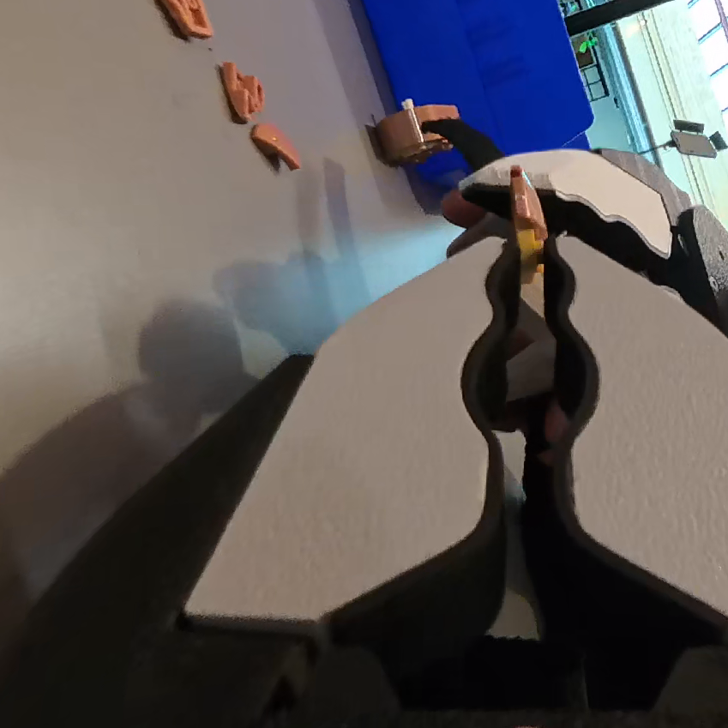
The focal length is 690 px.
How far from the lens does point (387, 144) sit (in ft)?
1.062

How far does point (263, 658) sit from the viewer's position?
0.066 meters

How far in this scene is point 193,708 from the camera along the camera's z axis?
0.064 m

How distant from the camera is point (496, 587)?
0.078 m

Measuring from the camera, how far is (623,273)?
10.4 cm

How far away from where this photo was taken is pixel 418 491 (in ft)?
0.253

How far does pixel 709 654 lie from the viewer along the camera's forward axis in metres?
0.057

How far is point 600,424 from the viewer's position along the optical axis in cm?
8.0

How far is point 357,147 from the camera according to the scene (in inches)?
11.61
